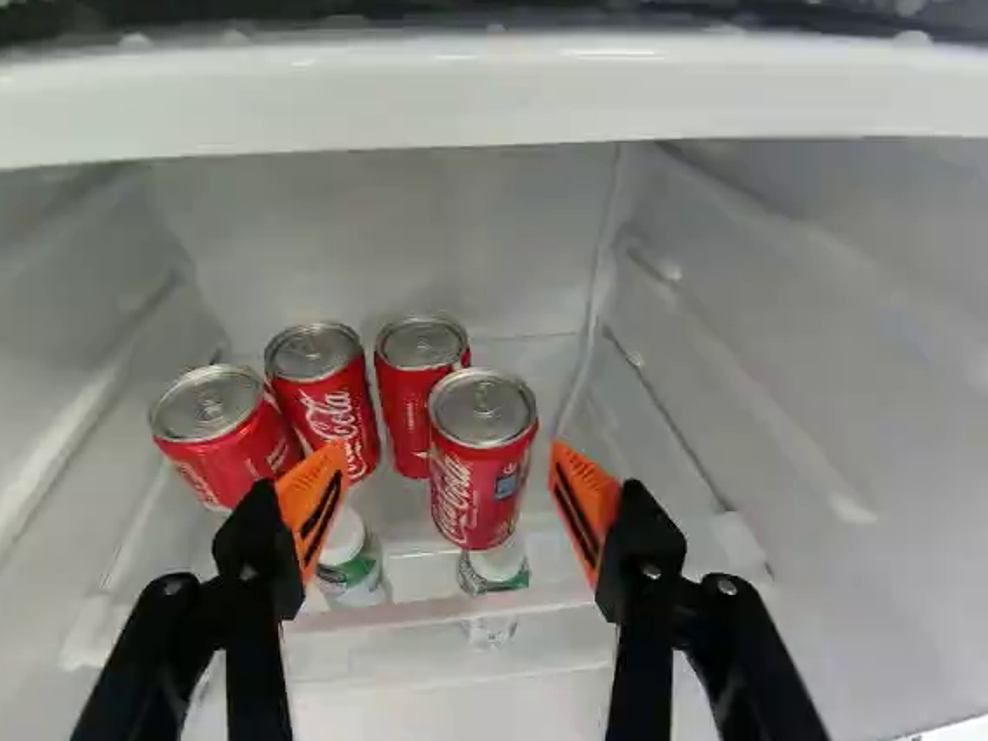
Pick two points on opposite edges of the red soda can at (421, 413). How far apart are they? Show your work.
Physical size: about 10.6 cm
Opposite edges: (421, 317), (421, 477)
Apparent size = 477 - 317 = 160 px
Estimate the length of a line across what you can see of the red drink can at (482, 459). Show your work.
Physical size: about 4.8 cm
Opposite edges: (430, 459), (527, 459)
Apparent size = 527 - 430 = 97 px
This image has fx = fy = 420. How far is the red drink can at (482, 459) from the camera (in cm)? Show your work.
Distance from the camera = focal length * physical size / apparent size = 420 * 4.8 / 97 = 20.8 cm
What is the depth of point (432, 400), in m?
0.208
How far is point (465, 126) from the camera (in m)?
0.077
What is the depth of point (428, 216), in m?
0.351
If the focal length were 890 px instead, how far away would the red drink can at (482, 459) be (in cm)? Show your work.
Distance from the camera = focal length * physical size / apparent size = 890 * 4.8 / 97 = 44.0 cm
